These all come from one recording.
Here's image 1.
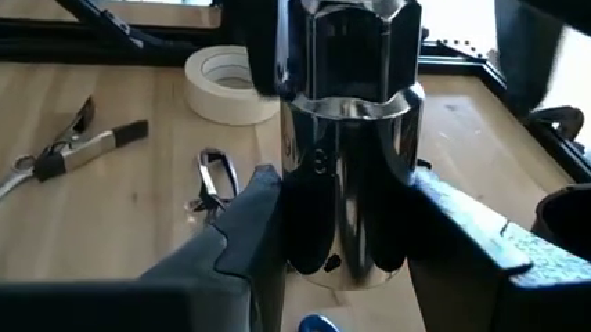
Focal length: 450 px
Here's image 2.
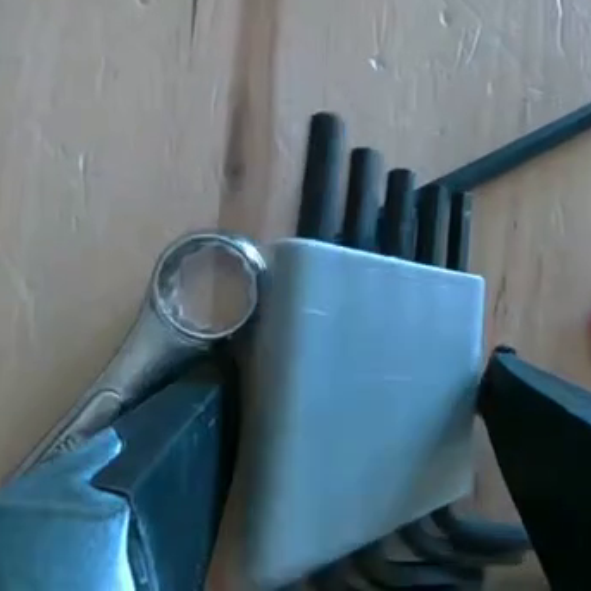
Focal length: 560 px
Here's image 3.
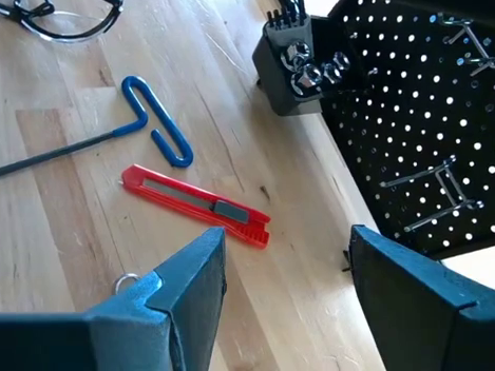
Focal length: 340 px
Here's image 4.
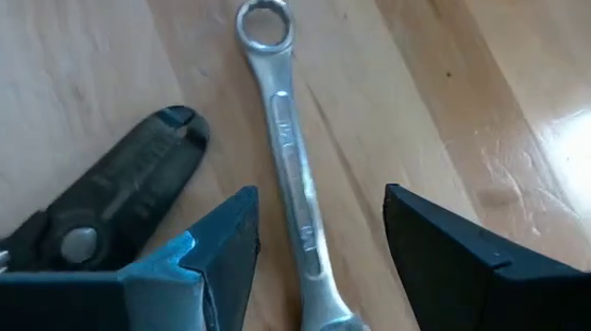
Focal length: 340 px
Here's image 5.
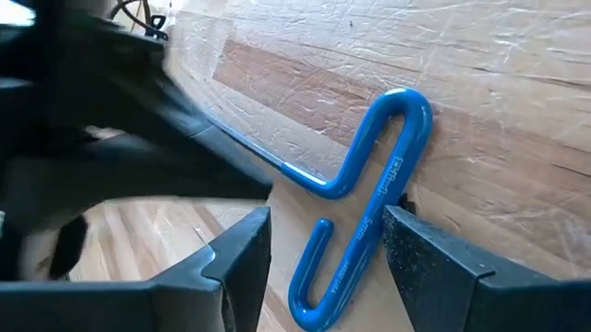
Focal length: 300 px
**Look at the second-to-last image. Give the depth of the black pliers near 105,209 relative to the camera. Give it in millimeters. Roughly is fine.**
I'd say 100 millimeters.

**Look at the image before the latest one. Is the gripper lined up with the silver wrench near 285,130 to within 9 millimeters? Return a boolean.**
False

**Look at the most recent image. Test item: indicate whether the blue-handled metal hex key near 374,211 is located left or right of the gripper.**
Right, as far as I can tell.

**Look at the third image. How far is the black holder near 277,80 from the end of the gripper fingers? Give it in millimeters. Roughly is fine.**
271 millimeters away.

